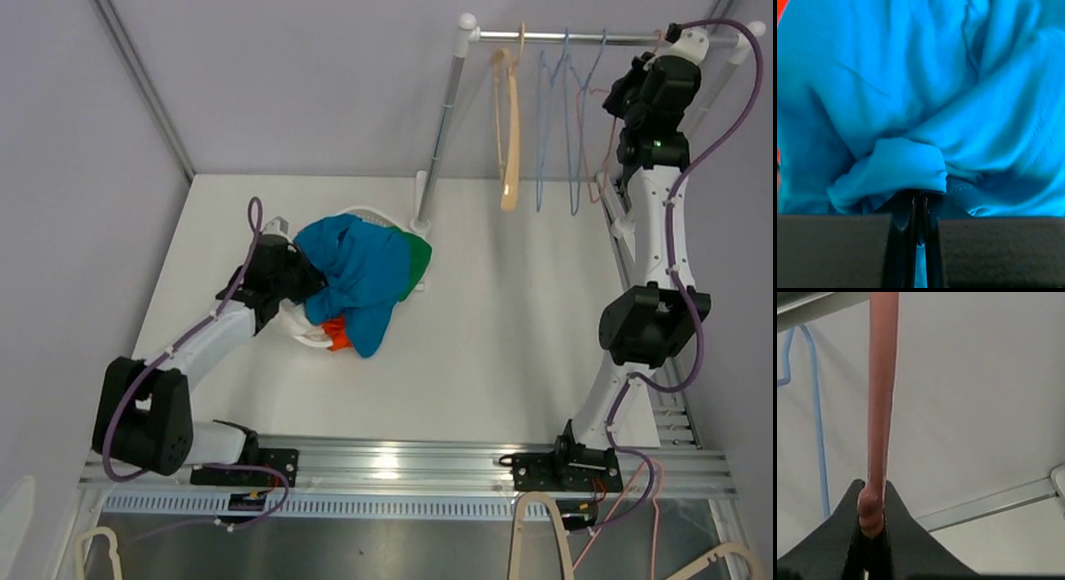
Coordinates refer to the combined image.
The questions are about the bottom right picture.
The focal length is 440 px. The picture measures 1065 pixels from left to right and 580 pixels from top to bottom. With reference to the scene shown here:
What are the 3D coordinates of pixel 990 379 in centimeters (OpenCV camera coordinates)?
(6.4, -5.2, 41.8)

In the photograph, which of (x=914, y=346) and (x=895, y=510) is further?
(x=914, y=346)

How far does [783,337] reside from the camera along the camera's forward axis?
32.3 cm

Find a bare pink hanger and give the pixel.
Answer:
(880, 333)

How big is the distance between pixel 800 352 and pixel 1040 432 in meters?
0.29

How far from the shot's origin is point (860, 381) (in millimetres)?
378

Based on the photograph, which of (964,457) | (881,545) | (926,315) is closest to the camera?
(881,545)

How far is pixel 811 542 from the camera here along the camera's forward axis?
92mm

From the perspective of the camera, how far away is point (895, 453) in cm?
46.9

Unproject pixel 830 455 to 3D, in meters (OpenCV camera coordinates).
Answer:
(-0.092, 0.020, 0.445)

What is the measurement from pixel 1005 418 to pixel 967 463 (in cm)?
7.7

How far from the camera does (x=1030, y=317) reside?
1.216 feet

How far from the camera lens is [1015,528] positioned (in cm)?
56.1

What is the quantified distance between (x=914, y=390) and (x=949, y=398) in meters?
0.04

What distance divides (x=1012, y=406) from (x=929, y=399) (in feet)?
0.30

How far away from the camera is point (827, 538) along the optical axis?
3.71 inches

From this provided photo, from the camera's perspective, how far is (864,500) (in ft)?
0.37

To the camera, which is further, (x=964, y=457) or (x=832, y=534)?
(x=964, y=457)
